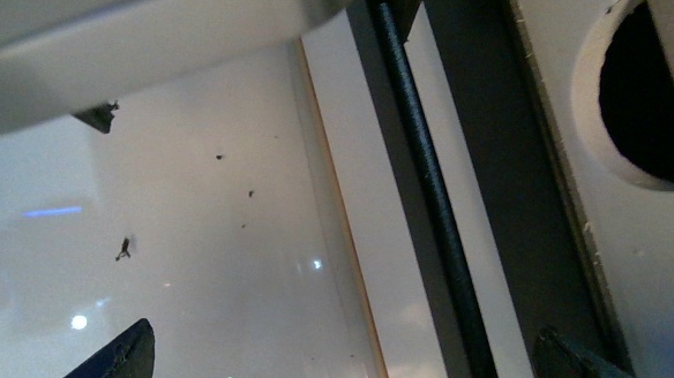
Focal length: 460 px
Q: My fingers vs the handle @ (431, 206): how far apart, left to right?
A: I'd say 2.0cm to the right.
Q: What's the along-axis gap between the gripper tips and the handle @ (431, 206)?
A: 1.7cm ahead.
